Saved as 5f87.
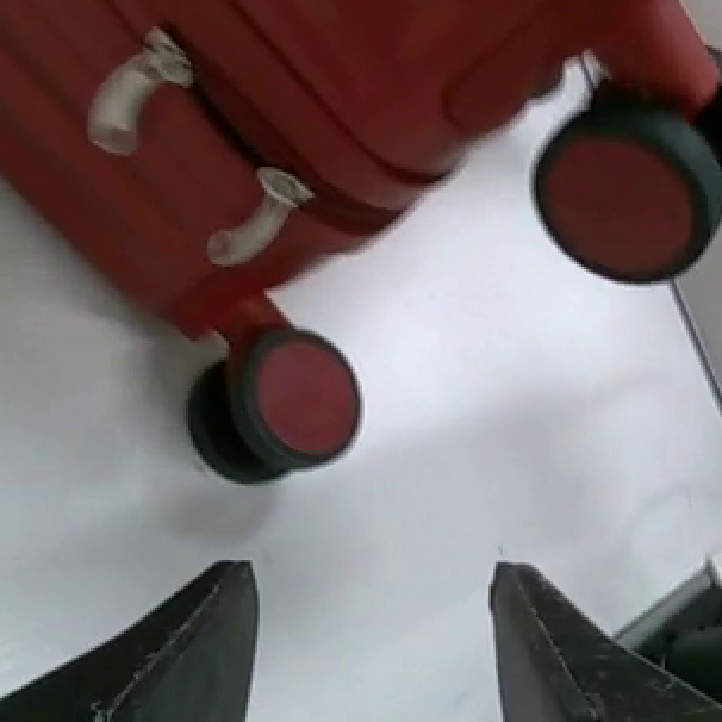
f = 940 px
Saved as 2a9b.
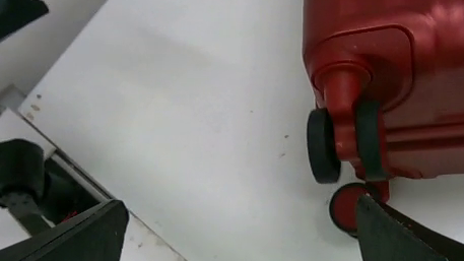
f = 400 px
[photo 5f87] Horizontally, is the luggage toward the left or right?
Left
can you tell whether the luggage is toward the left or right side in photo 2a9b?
Right
